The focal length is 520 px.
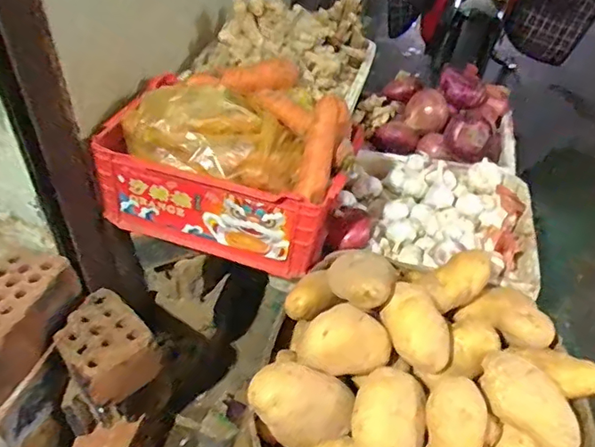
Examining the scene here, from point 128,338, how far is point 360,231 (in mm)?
381

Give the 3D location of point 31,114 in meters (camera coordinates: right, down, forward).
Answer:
(-0.325, -0.133, 0.635)

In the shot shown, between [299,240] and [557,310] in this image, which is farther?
[557,310]

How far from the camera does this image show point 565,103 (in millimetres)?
2198

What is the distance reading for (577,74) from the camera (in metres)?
2.14

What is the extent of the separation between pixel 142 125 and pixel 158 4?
0.38 meters

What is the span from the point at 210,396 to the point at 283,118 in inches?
20.60

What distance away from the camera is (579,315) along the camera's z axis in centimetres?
112.5

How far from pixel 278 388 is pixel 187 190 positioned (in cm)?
30.5

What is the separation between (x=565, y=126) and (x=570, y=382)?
189.6 cm

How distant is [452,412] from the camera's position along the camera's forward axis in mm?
557

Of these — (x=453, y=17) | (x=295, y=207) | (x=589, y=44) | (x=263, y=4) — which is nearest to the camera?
(x=295, y=207)

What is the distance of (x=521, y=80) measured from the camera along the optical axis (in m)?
2.20

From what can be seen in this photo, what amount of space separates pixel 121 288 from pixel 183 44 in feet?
1.70

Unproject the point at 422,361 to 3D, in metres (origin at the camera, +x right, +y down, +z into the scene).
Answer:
(0.144, 0.159, 0.595)

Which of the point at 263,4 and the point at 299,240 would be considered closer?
the point at 299,240

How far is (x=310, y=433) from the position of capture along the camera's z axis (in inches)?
23.33

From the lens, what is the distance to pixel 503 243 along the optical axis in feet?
2.79

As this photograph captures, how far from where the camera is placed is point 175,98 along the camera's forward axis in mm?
743

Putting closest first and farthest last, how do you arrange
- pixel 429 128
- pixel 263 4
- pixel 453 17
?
pixel 263 4 < pixel 429 128 < pixel 453 17

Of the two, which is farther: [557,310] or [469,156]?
[557,310]

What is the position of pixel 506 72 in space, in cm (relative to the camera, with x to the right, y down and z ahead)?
(90.5, -65.3, 224.4)

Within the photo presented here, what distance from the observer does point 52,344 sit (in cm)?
72.7
